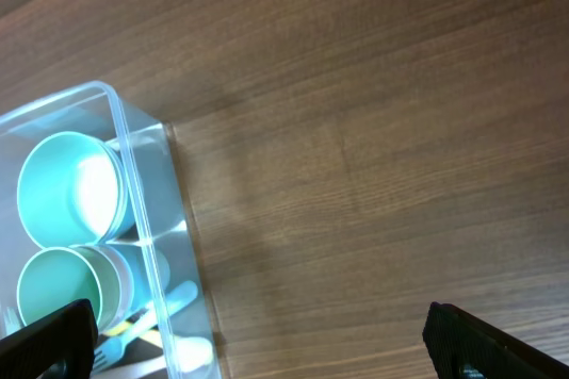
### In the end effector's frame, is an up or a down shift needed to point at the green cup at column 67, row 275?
down

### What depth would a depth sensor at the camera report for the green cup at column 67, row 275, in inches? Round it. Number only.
11

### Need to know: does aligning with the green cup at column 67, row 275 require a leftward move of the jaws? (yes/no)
yes

